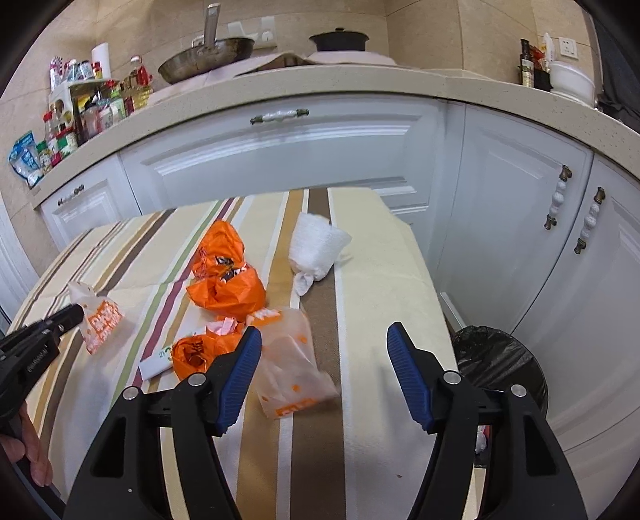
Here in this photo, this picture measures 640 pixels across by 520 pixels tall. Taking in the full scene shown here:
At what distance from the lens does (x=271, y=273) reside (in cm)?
23.5

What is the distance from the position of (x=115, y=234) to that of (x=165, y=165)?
0.19m

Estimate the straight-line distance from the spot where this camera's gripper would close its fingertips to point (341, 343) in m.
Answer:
0.05

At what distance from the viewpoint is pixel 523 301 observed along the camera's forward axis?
392 millimetres

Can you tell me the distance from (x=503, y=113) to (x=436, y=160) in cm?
25.8

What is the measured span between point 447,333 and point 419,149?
53.3cm

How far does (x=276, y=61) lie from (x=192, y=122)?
224mm

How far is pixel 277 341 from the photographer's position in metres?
0.13

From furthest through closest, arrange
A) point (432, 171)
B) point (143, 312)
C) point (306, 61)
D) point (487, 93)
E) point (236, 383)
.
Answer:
point (432, 171), point (306, 61), point (487, 93), point (143, 312), point (236, 383)

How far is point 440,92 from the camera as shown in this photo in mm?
425

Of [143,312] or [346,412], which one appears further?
[143,312]

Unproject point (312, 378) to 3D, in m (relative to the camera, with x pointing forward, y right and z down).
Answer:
(0.124, -0.006, 0.059)

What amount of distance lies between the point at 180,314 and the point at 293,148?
0.42 m

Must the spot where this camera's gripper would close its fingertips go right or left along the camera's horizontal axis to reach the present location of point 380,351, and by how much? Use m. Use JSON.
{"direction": "right", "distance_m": 0.038}

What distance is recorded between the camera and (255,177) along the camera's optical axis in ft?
1.67

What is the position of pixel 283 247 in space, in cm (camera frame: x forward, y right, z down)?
(26.5, -4.4, -2.4)

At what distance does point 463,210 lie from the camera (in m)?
0.56

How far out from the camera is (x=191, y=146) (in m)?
0.42

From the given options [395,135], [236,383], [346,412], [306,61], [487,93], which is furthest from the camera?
[395,135]

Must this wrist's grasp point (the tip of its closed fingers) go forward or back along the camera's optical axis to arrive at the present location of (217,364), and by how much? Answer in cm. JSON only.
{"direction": "back", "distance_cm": 4.6}

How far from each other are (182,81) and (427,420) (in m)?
0.83

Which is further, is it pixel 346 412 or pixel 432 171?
pixel 432 171

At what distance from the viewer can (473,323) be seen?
0.59 meters

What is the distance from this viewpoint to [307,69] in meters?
0.36

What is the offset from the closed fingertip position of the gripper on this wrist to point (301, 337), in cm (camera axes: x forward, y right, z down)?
(0.2, -1.3, 0.1)

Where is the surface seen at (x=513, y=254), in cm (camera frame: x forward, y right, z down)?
(40.8, 40.2, -3.2)

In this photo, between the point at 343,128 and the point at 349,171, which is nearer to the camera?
the point at 343,128
